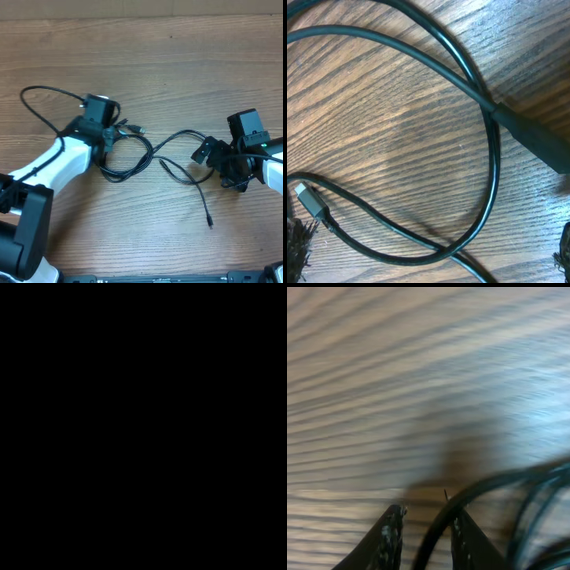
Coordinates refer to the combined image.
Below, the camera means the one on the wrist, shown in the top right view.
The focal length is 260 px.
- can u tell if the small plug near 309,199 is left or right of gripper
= left
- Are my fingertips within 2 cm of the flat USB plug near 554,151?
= No.
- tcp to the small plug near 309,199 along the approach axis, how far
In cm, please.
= 6.9
